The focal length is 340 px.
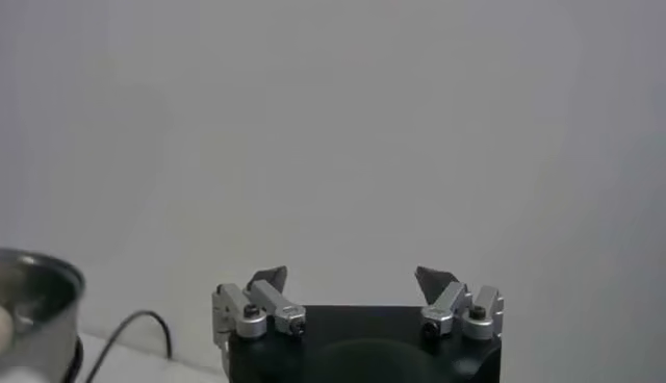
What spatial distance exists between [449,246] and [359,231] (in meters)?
0.117

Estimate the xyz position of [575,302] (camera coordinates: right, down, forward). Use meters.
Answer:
(0.284, 0.130, 0.401)

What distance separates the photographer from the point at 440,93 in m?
0.419

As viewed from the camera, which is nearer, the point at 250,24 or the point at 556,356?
the point at 556,356

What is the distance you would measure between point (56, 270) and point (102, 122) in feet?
1.009

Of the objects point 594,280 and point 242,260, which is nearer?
point 594,280

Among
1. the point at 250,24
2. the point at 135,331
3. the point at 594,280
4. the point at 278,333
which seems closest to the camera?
the point at 278,333

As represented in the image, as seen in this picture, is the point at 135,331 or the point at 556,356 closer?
the point at 556,356

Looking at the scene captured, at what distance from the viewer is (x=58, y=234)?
0.617 metres

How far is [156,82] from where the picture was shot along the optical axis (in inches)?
21.19

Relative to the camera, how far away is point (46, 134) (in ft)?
1.995

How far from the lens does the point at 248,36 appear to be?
49.3 centimetres

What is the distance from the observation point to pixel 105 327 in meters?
0.601

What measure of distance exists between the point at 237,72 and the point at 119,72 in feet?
0.734

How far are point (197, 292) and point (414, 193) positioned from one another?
375 millimetres

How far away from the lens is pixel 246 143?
0.500 metres

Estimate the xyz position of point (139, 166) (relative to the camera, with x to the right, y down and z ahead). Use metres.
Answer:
(-0.323, -0.044, 0.556)

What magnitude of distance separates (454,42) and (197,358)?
601 millimetres

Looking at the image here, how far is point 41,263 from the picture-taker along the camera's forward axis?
0.363 m

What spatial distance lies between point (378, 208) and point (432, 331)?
31.3cm

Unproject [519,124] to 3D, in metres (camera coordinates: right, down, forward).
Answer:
(0.215, -0.081, 0.399)

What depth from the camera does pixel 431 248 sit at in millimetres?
439

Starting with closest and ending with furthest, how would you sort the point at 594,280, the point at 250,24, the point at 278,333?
1. the point at 278,333
2. the point at 594,280
3. the point at 250,24
